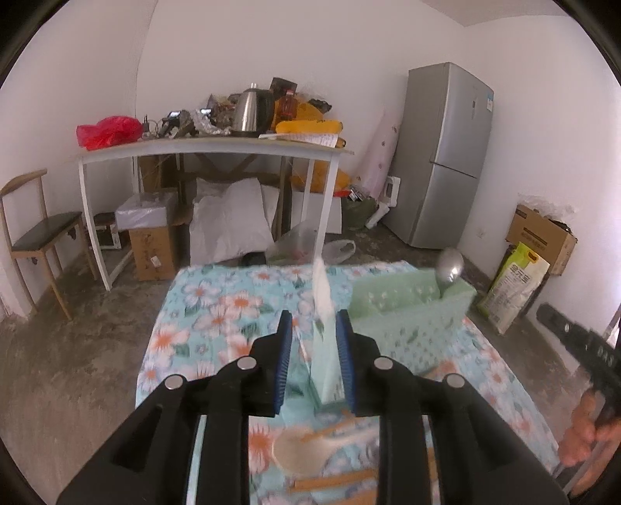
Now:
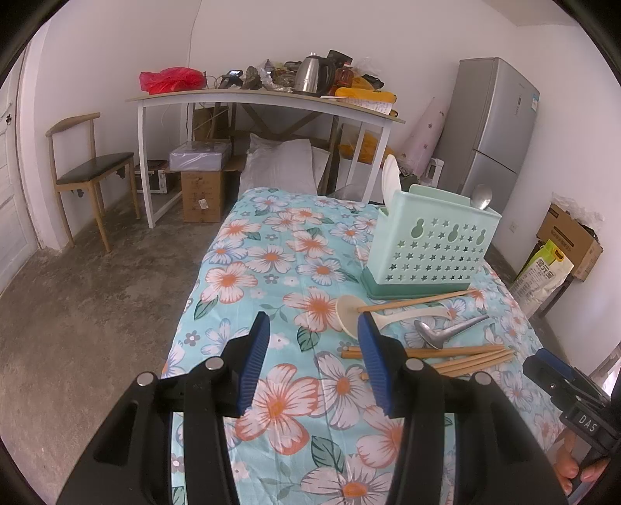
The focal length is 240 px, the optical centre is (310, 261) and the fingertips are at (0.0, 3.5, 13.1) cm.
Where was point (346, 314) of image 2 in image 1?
[289, 445]
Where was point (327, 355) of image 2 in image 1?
[271, 496]
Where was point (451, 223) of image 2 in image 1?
[409, 330]
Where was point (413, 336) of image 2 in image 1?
[368, 455]
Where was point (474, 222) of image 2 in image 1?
[440, 314]
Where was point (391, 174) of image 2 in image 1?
[322, 294]
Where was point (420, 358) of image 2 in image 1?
[376, 479]
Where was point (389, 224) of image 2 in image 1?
[326, 350]
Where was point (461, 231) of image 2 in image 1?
[423, 329]
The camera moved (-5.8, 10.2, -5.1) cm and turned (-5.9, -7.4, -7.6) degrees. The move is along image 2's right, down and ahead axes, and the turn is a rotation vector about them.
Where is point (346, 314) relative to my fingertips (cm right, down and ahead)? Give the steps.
Match in image 1: (289, 445)
Lens distortion: too large to triangulate
Depth ≈ 24.0 cm
Right of the camera = (x - centre x) × depth / focal length = (346 - 310) × 24.0 / 240 = 3.6 cm
Down from the camera = (y - centre y) × depth / focal length = (314 - 261) × 24.0 / 240 = 5.3 cm
Offset = (right, down, depth) - fingertips = (3.6, 5.3, 24.0) - (0.0, 3.5, 13.1) = (3.6, 1.8, 10.9) cm
Between the fingers? no
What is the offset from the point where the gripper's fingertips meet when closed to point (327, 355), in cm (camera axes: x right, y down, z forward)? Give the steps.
Match in image 1: (271, 496)
Lens distortion: too large to triangulate
Depth ≈ 20.9 cm
Right of the camera ≈ 1.5 cm
Down from the camera ≈ 8.6 cm
Offset = (right, down, depth) - fingertips = (1.5, 8.6, 20.9) - (0.0, 3.5, 13.1) = (1.5, 5.1, 7.8) cm
Between the fingers? no
